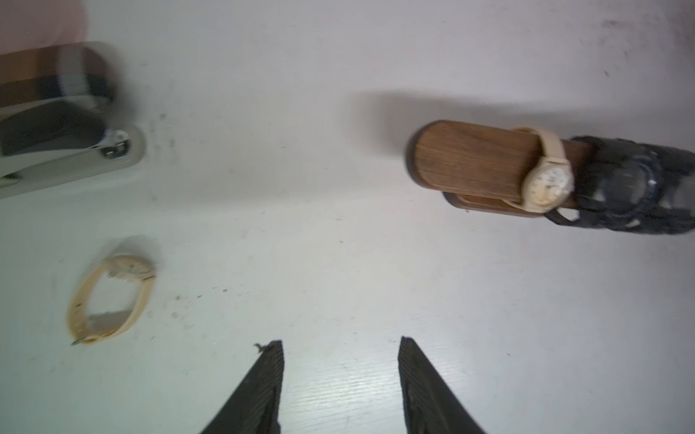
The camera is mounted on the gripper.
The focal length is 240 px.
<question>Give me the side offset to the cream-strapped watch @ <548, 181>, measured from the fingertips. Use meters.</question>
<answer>Maybe 0.147 m to the right.</answer>
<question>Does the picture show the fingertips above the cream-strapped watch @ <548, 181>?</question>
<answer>No.</answer>
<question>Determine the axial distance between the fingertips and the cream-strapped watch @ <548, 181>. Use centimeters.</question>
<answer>Around 10.2 cm to go.</answer>
